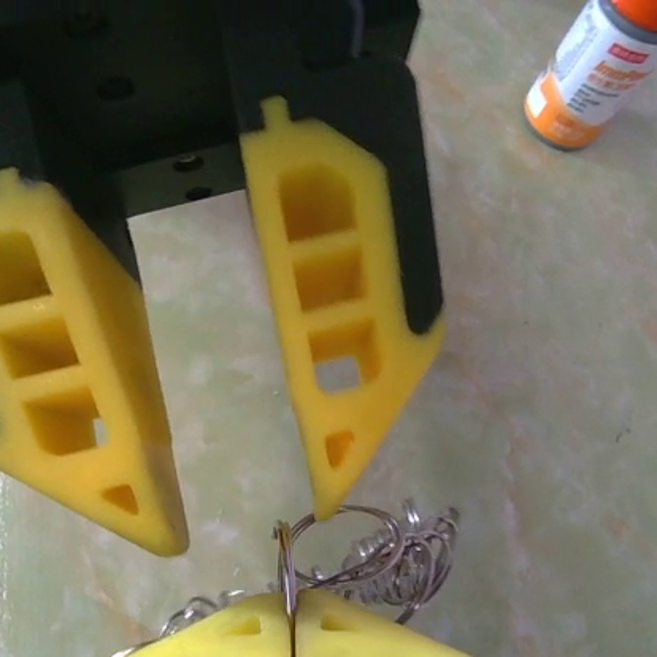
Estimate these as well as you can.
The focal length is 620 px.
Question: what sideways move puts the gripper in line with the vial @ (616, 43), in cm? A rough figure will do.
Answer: Around 18 cm to the right.

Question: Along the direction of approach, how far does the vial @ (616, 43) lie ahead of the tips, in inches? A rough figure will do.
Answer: Around 12 in forward.

